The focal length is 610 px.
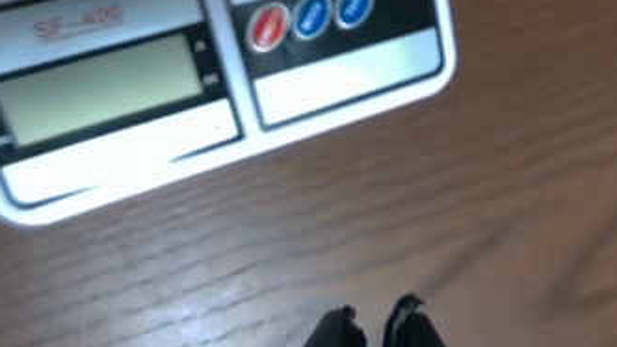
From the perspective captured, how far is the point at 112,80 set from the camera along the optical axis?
17.7 cm

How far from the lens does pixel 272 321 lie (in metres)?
0.224

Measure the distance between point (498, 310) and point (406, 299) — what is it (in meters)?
0.045

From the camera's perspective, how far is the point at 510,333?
25.5 centimetres

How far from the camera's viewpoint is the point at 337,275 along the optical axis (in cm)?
22.8

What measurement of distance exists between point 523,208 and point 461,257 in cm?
3.4

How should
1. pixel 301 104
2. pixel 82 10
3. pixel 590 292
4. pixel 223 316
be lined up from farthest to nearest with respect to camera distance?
pixel 590 292 → pixel 223 316 → pixel 301 104 → pixel 82 10

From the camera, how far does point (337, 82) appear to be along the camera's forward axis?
0.197m

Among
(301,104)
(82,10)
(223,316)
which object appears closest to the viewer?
(82,10)

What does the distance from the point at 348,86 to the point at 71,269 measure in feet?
0.346

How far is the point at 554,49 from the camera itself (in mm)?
233

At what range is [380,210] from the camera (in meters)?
0.227

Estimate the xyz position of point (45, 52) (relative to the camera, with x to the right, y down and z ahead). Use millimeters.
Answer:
(-70, -33, 170)

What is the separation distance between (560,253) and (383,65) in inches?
4.84

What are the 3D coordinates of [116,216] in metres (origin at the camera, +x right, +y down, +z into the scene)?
(-0.061, 0.013, 0.202)

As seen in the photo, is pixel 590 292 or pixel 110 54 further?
pixel 590 292

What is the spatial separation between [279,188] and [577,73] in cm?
13.2

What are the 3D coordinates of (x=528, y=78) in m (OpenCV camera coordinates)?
(0.089, -0.038, 0.233)

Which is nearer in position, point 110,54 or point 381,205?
point 110,54

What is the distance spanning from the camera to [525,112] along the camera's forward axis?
23.6 cm

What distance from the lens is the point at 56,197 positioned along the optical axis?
183 millimetres

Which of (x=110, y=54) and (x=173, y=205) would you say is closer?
(x=110, y=54)

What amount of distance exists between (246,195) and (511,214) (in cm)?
11.0
